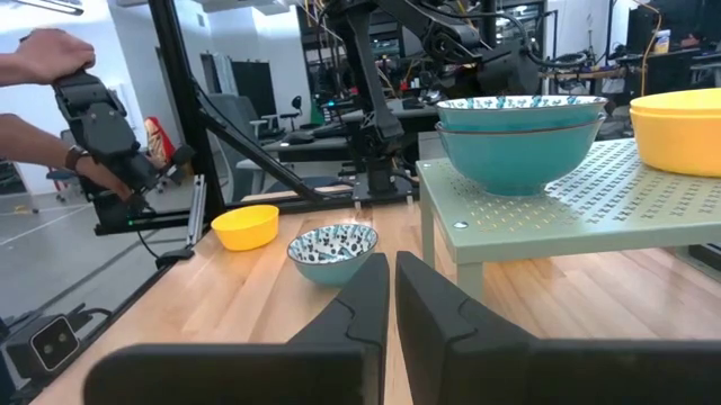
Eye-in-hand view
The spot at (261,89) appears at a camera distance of 5952 millimeters.
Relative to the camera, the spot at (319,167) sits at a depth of 1251 millimeters.
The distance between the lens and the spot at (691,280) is 397 millimeters.
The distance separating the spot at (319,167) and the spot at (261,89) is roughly 5217 millimeters.
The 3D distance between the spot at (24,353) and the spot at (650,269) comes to 687 millimeters.
